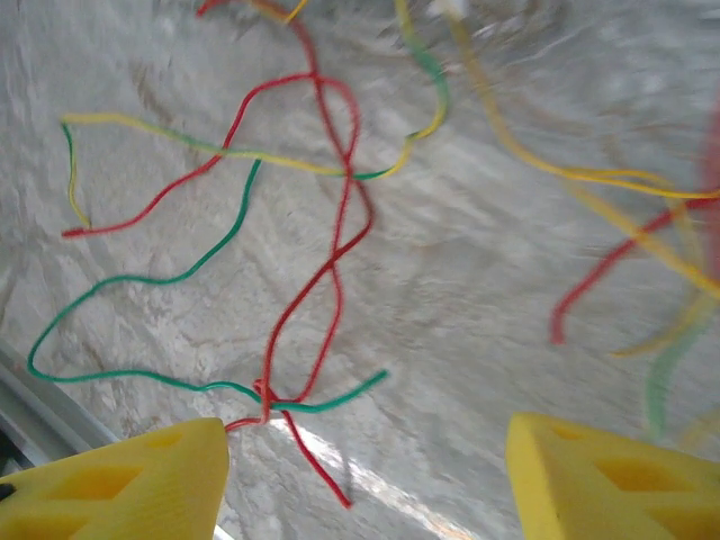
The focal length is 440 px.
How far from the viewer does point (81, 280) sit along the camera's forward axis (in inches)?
11.50

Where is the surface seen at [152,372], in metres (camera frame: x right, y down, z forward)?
(-0.121, 0.059, 0.252)

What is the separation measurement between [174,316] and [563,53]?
0.242m

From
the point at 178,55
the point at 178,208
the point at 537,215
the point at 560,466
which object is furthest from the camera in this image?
the point at 178,55

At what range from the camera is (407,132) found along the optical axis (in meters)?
0.218

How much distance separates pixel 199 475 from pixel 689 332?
170 mm

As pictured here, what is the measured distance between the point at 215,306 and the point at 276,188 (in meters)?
0.074

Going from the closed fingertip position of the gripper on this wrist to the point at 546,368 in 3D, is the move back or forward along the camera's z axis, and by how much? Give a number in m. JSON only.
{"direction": "forward", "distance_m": 0.082}

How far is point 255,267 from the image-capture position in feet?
0.783

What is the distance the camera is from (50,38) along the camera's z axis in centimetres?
35.7

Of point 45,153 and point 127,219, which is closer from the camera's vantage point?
point 127,219

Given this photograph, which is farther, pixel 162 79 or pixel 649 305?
pixel 162 79

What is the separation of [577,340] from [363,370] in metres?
0.092

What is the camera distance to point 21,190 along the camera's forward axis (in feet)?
1.103

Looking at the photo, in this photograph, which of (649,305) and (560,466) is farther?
(649,305)

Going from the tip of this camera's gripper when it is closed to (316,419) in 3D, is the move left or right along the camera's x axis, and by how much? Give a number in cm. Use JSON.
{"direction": "left", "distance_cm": 2.3}

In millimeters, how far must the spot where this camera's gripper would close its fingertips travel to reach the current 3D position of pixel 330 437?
121

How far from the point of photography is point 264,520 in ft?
0.692

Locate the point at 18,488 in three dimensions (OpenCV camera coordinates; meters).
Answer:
(-0.051, 0.032, 0.065)

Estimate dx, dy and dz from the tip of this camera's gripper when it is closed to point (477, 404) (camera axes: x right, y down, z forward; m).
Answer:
(0.047, 0.021, 0.090)

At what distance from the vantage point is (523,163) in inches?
7.61

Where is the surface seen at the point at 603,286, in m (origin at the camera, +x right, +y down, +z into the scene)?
(0.096, 0.006, 0.173)

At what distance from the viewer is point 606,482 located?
6.3cm

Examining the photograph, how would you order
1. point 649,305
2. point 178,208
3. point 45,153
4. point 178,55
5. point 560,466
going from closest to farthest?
point 560,466, point 649,305, point 178,208, point 178,55, point 45,153

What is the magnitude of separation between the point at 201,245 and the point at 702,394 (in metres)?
0.245

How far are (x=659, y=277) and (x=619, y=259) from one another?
0.050ft

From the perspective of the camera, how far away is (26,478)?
6.7 cm
